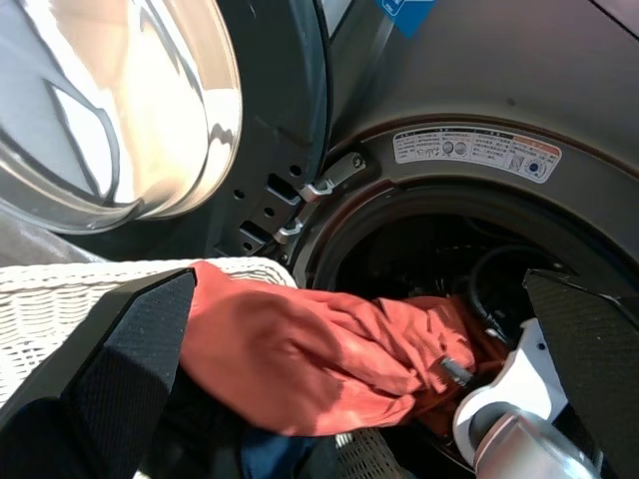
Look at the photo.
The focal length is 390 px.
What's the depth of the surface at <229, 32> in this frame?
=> 25.7 cm
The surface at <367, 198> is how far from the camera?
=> 33.7 cm
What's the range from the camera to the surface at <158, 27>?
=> 25.3 cm
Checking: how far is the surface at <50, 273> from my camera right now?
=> 26.4 cm
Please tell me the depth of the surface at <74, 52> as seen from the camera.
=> 26.9 cm
